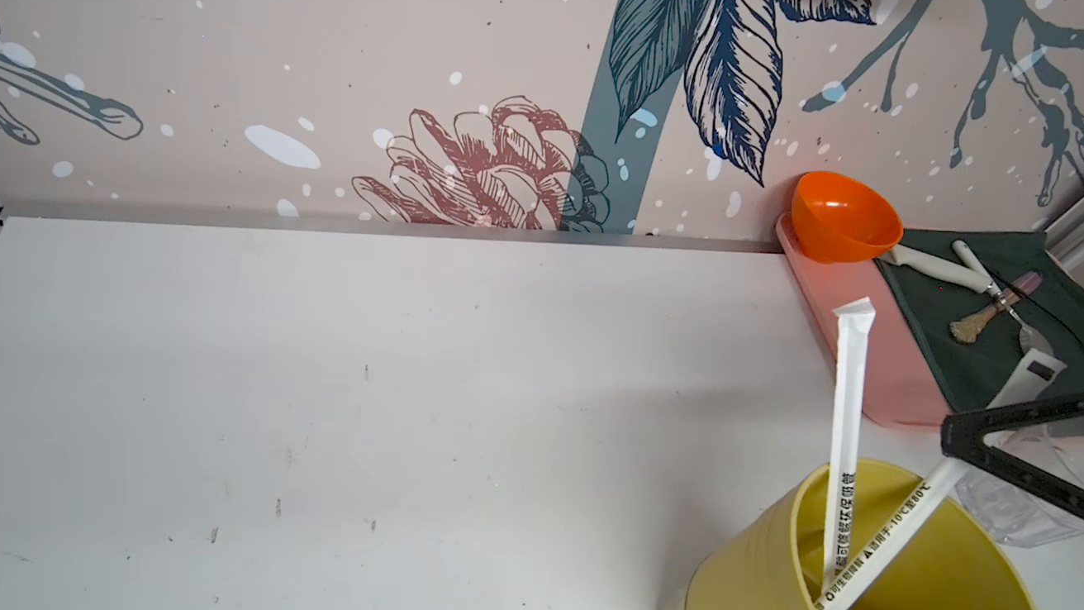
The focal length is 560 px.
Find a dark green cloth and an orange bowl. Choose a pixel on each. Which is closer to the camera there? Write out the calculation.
Dark green cloth: at (972, 371), depth ≈ 55.8 cm
Orange bowl: at (850, 226), depth ≈ 61.5 cm
Depths: 55.8 < 61.5
Closer to the camera: dark green cloth
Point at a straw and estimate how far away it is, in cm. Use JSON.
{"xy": [856, 316], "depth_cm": 23.3}
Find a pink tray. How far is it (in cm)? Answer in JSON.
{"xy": [905, 402], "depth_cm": 52.4}
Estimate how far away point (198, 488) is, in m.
0.368
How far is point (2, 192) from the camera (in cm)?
49.6
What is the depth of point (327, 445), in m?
0.401
